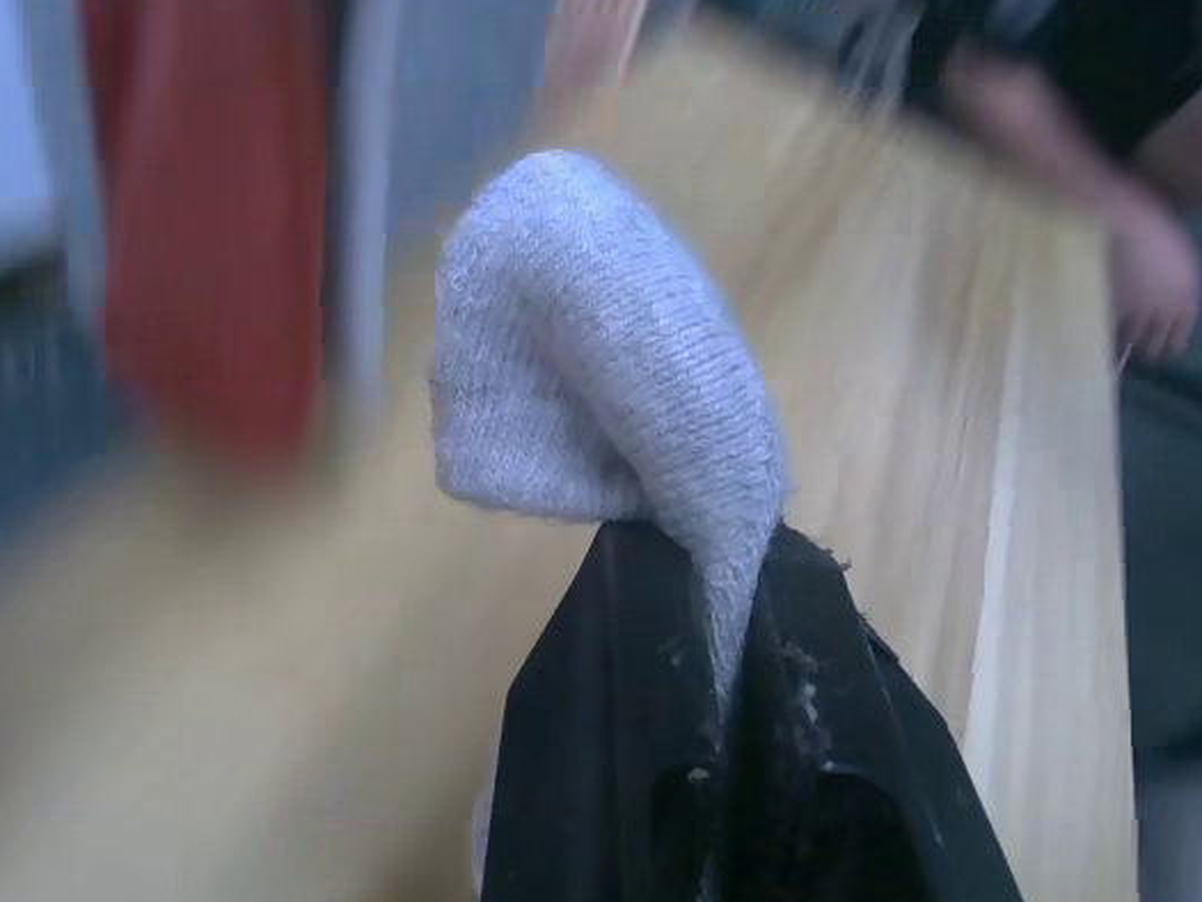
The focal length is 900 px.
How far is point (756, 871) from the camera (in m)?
0.066
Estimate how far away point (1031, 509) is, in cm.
32.1
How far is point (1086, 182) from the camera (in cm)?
85.7
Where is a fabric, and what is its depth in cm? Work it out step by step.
Position in the image: (596, 381)
Opposite edges: (441, 266), (774, 524)
Size in pixels = sqrt((774 - 441)^2 + (524 - 266)^2) = 421 px
Physical size: about 3.9 cm
Distance from the camera = focal length * physical size / size in pixels = 900 * 3.9 / 421 = 8.3 cm
